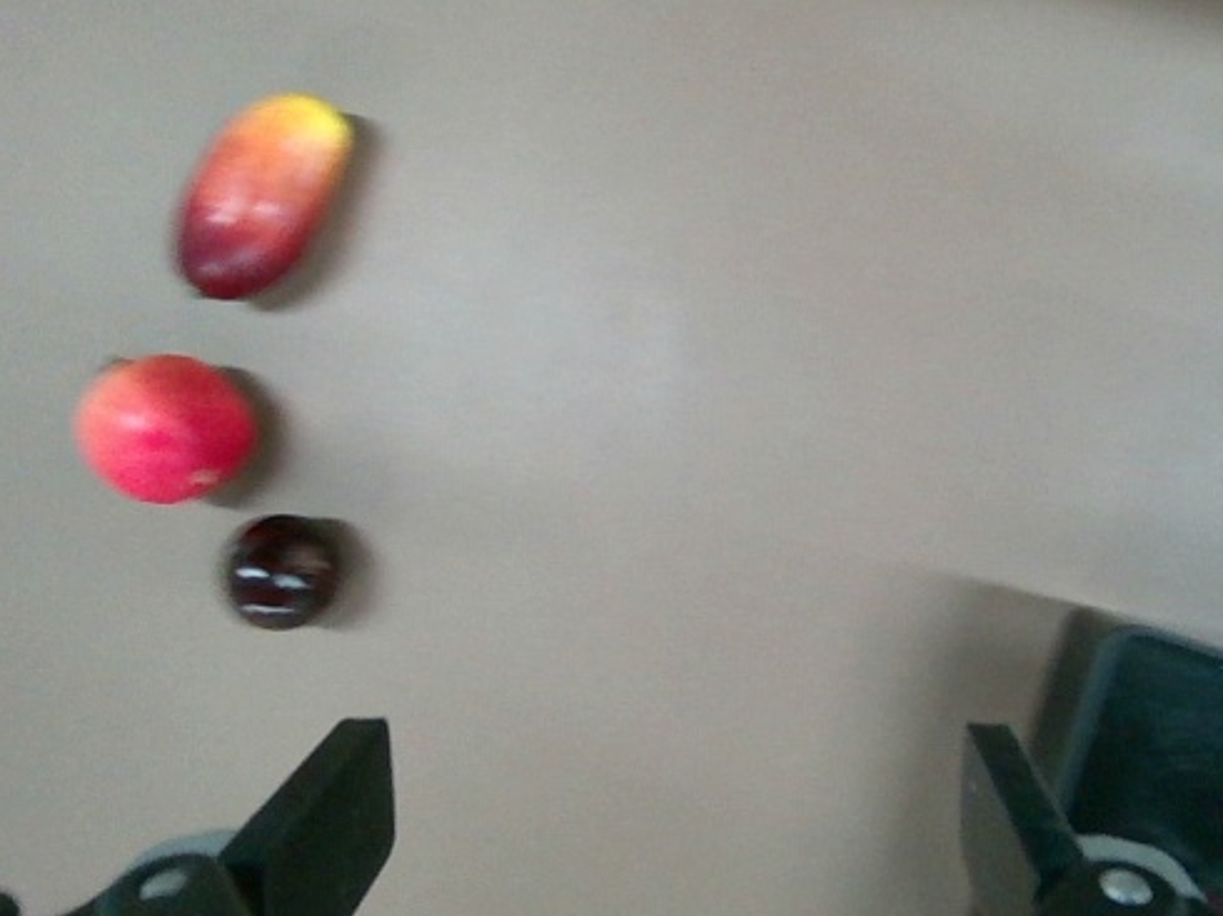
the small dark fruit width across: 0.057 metres
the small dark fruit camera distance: 0.492 metres
